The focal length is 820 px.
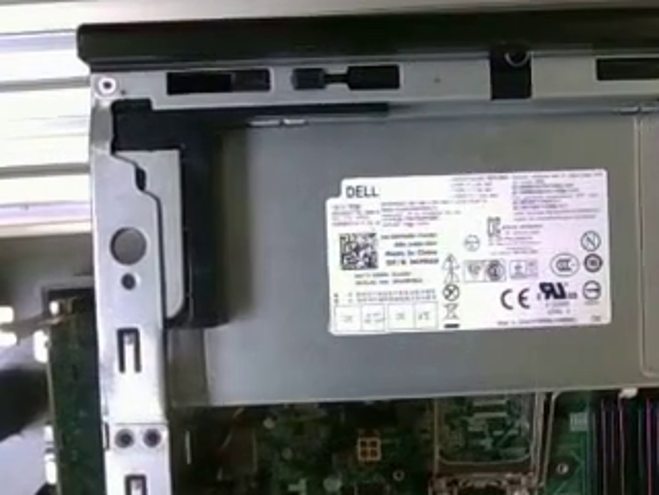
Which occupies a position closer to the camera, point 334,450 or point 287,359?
point 287,359

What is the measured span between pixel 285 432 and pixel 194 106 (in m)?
0.193

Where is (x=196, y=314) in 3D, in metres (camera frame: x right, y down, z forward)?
(-0.035, 0.018, 0.212)

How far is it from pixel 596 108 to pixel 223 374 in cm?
12.5

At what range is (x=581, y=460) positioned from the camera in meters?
0.367

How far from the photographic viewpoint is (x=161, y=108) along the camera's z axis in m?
0.214

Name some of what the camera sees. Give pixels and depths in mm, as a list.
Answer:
- green strip [77, 423]: 312 mm

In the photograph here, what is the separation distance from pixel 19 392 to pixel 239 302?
19.3cm

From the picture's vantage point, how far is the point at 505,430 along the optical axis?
0.366 meters

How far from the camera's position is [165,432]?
0.679 ft

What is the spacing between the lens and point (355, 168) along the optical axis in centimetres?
22.5

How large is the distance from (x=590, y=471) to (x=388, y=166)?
214mm

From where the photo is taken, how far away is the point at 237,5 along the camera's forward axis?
14.97 inches

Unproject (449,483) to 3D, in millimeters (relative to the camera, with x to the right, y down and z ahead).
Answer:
(54, 106, 360)

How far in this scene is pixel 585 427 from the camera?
0.367 m

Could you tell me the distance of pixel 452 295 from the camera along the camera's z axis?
0.737ft

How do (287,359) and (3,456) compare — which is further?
(3,456)

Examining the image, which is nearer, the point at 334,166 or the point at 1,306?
the point at 334,166
